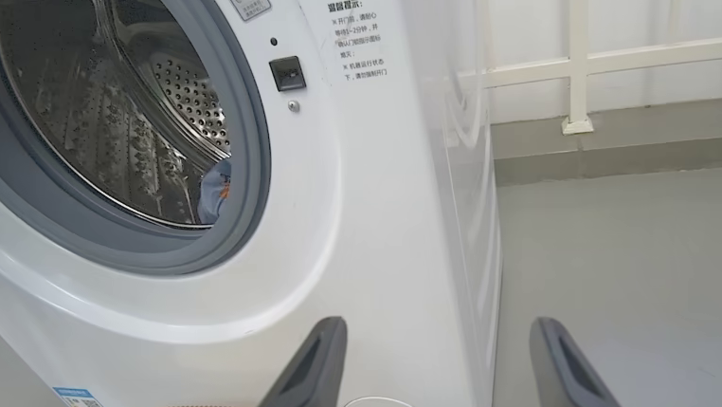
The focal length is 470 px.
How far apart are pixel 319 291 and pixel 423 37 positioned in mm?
225

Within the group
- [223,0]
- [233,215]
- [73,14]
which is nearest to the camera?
[223,0]

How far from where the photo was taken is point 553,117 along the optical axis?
3.654ft

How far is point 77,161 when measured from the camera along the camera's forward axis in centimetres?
55.2

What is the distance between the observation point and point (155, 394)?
1.880 feet

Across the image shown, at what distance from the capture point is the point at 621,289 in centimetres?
68.3

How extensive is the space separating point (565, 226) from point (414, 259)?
2.037ft

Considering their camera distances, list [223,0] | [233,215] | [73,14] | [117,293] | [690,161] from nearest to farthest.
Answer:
[223,0]
[233,215]
[117,293]
[73,14]
[690,161]

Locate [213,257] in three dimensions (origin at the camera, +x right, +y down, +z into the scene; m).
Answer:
(-0.136, 0.052, 0.455)

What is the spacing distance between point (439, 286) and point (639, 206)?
2.290 feet

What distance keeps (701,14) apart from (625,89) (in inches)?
8.33

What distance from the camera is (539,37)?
1033mm

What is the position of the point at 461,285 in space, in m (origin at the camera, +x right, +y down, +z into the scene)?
(0.088, 0.072, 0.400)

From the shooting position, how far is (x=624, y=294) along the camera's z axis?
0.673 meters

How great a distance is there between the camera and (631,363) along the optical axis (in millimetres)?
556

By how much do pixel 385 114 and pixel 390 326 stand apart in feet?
0.640

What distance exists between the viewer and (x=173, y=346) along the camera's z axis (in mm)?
513

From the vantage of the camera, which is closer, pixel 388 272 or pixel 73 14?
pixel 388 272

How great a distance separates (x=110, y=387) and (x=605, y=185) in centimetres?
95.7

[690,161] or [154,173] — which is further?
[690,161]

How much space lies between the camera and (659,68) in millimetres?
1047

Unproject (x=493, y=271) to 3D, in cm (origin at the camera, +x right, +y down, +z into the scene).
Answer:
(18.3, 9.4, 62.7)

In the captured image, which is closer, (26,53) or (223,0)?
(223,0)
